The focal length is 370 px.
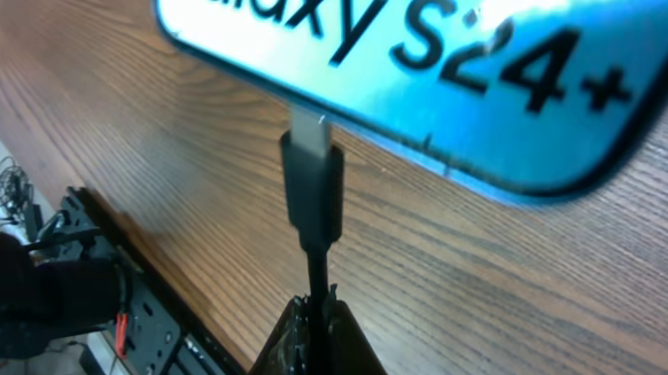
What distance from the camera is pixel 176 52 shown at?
1.273ft

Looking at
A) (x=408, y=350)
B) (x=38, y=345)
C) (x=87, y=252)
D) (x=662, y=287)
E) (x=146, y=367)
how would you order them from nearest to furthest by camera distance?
(x=662, y=287)
(x=408, y=350)
(x=38, y=345)
(x=146, y=367)
(x=87, y=252)

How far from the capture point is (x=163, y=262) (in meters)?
0.37

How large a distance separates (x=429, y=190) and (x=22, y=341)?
310 millimetres

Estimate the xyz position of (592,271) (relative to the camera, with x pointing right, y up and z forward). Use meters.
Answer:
(0.145, -0.047, 0.211)

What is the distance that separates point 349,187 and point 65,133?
0.42 meters

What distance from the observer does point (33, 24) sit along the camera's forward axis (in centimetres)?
54.5

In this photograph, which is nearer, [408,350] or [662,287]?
[662,287]

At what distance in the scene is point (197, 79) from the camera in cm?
36.9

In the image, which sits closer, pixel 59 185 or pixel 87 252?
pixel 87 252

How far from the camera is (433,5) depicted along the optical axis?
43 millimetres

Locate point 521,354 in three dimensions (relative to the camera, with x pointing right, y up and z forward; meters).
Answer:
(0.112, -0.100, 0.224)

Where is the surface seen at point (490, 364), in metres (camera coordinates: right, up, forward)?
(0.096, -0.109, 0.231)

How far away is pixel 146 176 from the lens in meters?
0.40

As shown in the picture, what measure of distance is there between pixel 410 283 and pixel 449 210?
57 millimetres

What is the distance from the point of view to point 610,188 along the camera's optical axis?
0.690 ft

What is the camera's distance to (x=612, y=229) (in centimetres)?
20.8

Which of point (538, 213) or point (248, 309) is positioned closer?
point (538, 213)

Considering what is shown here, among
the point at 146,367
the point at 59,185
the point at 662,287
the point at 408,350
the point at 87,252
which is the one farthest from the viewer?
the point at 59,185

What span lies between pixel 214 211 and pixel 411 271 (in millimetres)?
190

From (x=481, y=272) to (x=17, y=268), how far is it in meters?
0.32

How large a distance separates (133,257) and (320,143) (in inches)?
14.88

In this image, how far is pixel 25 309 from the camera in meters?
0.26
